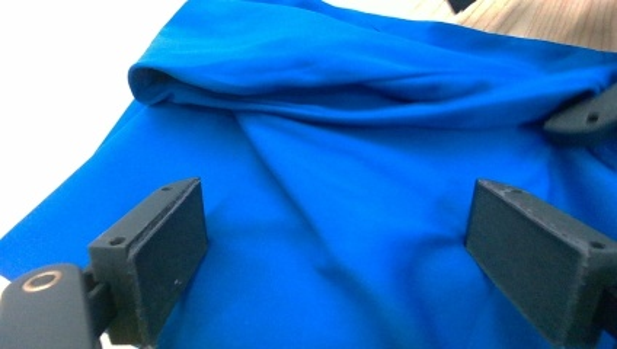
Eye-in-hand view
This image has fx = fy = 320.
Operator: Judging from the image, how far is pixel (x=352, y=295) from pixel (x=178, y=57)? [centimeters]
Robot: The real-world distance between pixel (x=352, y=295) and pixel (x=178, y=57) is approximately 9.2cm.
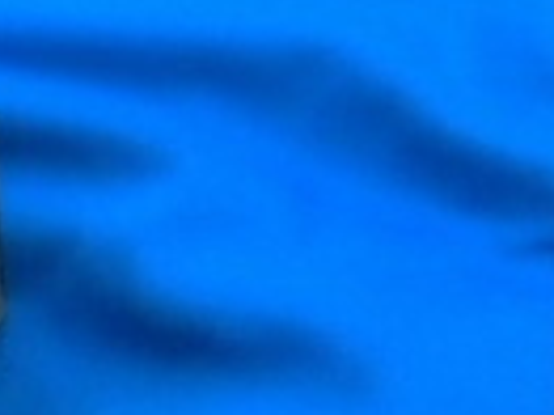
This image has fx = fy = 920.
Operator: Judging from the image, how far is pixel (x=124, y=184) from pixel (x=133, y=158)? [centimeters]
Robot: The real-world distance between pixel (x=124, y=184) and pixel (x=133, y=158) is approximately 0.3cm.
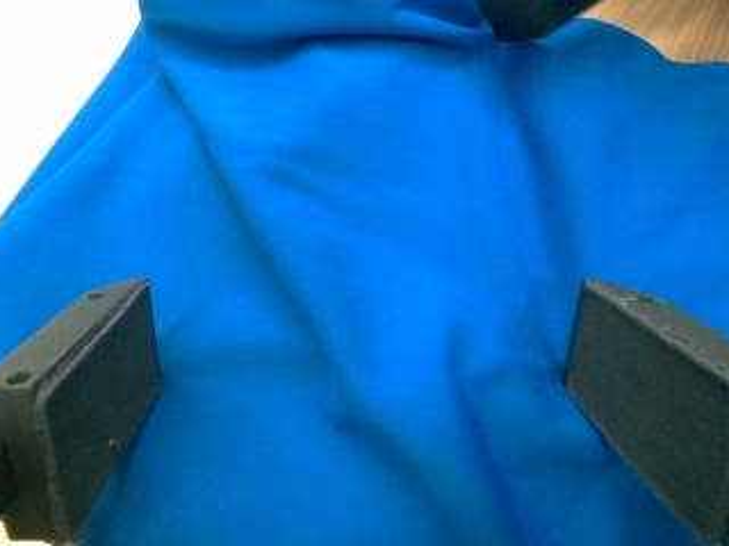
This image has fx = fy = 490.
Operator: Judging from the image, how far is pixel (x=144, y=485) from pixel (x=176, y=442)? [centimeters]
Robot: The real-world distance between pixel (x=144, y=485) and pixel (x=176, y=442) is approximately 0.8cm.
